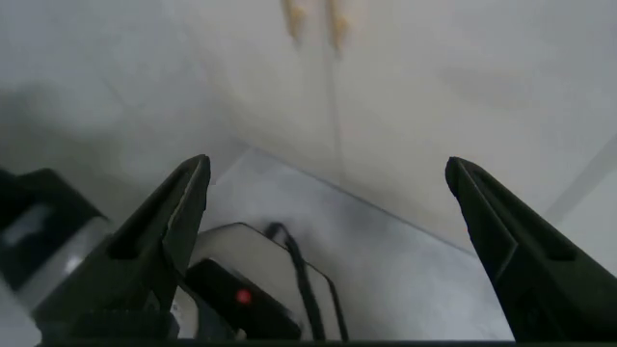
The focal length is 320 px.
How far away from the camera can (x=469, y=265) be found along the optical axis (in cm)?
72.1

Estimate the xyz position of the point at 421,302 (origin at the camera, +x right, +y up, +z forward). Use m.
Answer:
(0.256, -0.289, 0.710)

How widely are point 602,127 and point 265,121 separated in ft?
2.032

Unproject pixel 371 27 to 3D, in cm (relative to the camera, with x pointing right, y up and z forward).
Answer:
(8.1, 18.6, 39.9)

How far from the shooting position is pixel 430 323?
0.685 meters

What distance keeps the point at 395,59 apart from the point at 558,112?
191 mm

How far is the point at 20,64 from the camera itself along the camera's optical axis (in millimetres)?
540

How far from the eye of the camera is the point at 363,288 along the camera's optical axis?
2.508ft

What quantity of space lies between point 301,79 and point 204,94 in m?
0.376

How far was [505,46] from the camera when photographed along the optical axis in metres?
0.319

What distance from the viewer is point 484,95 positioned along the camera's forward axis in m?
0.372

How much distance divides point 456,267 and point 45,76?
92.3 centimetres

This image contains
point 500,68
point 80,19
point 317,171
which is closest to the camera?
point 500,68

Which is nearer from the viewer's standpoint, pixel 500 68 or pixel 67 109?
pixel 500 68

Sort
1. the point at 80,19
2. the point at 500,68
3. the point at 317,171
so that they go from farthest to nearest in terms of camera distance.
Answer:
1. the point at 317,171
2. the point at 80,19
3. the point at 500,68

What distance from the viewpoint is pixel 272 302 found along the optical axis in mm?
657

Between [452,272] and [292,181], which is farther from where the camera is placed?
[292,181]

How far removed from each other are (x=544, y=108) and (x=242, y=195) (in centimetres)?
83.0

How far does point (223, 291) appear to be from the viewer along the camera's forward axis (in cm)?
67.1

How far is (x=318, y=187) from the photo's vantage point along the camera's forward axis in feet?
3.126

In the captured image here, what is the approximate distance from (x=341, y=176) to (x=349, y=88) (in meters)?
0.288

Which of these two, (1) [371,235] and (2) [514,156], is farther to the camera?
(1) [371,235]

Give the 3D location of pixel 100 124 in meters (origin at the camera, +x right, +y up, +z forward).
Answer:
(-0.449, 0.107, 0.680)
